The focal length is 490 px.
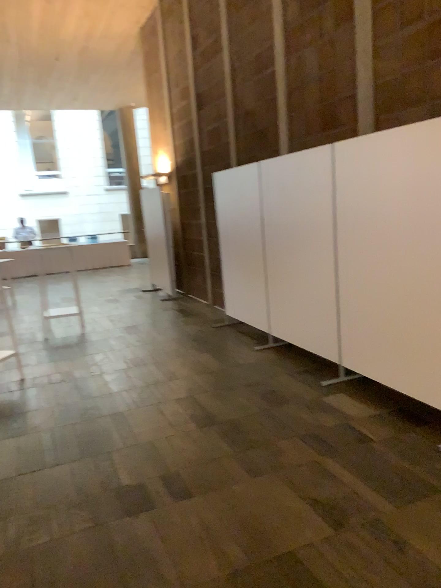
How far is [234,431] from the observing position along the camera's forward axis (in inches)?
132

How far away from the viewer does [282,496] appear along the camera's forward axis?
8.43 feet

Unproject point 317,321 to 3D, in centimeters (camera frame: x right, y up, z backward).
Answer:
(85, -26, -434)

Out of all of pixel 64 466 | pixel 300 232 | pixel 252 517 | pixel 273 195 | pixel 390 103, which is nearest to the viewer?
pixel 252 517

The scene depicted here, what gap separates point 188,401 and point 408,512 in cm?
195

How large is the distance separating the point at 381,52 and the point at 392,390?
2.43 meters

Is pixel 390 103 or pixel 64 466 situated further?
pixel 390 103

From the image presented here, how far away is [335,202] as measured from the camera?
3.81 metres

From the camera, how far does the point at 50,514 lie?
8.48 ft

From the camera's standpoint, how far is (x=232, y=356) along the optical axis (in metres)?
5.00

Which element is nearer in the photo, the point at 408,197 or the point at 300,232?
the point at 408,197

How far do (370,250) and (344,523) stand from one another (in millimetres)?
1897

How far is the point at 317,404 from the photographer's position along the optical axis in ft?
12.0

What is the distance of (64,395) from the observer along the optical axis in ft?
14.1

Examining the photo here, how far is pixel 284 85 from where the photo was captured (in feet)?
15.3

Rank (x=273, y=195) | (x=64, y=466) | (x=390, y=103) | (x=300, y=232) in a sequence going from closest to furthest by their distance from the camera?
(x=64, y=466) < (x=390, y=103) < (x=300, y=232) < (x=273, y=195)

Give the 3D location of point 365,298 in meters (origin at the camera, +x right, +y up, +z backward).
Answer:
(1.07, -0.05, -3.65)

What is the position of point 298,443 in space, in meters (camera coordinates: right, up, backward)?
(0.49, -0.96, -3.11)

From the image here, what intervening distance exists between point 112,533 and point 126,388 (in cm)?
198

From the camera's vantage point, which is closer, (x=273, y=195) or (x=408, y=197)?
(x=408, y=197)

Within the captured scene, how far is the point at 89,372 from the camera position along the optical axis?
4812 millimetres

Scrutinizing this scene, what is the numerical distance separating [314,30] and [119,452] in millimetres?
3702

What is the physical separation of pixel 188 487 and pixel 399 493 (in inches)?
44.2
